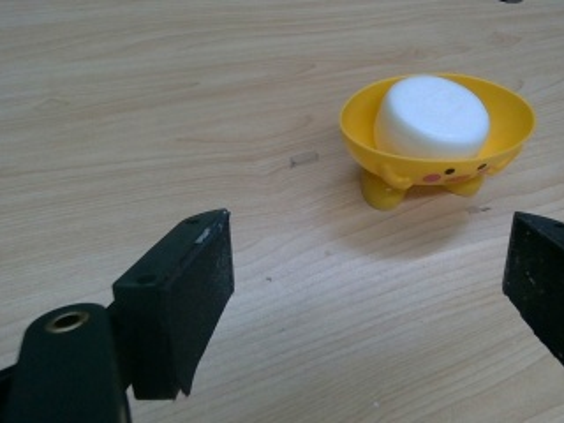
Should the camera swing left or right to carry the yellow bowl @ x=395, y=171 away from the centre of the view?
left
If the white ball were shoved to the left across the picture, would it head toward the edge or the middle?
the middle
